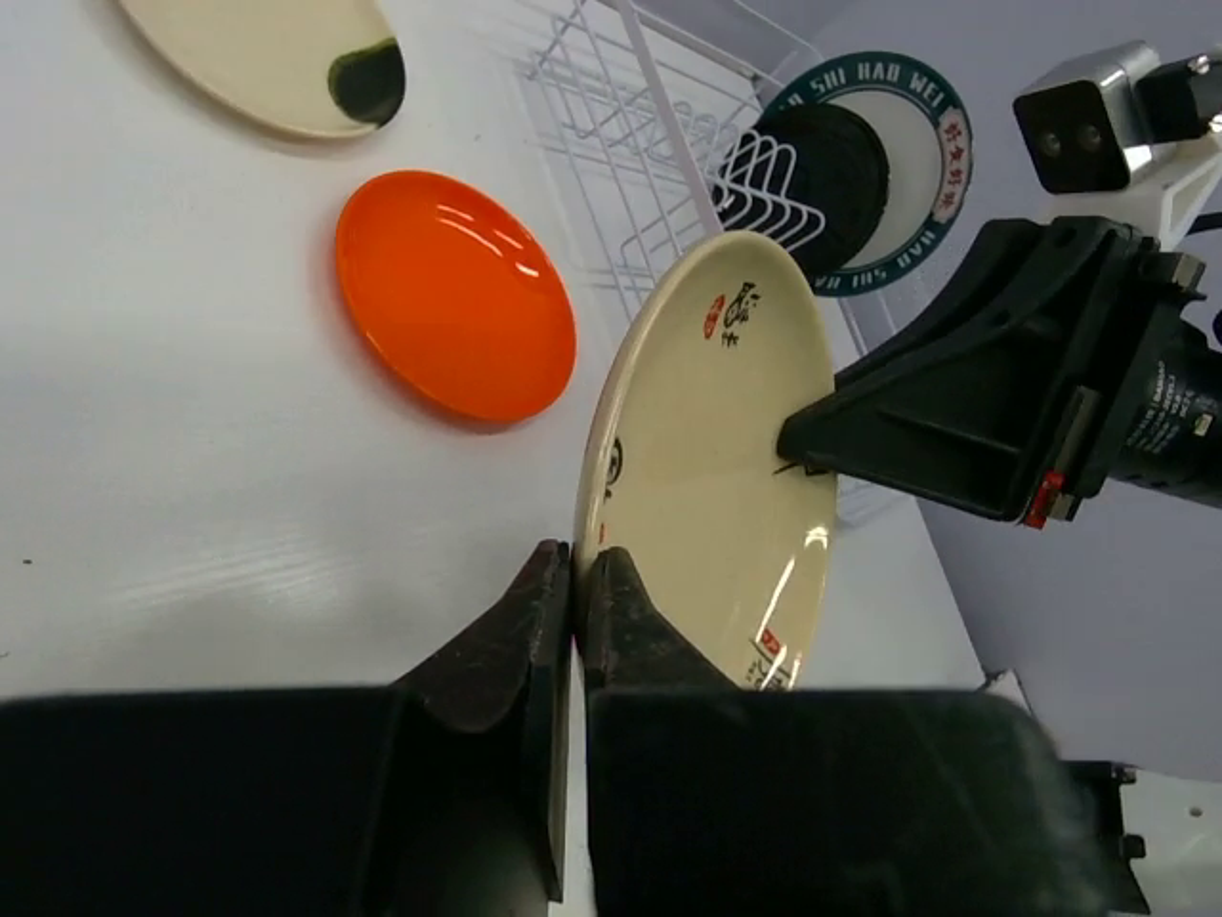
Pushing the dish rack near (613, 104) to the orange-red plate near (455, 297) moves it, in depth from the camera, closer
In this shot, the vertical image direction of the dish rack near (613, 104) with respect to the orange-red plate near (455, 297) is up.
